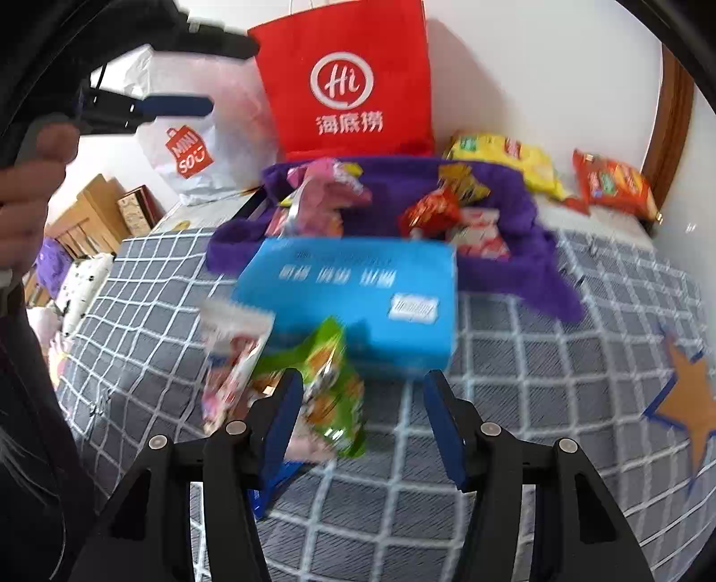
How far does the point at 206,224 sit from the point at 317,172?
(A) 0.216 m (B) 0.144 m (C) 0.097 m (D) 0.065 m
(A)
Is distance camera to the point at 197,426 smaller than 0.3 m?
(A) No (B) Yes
(B)
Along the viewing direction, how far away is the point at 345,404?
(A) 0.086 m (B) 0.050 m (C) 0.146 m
(C)
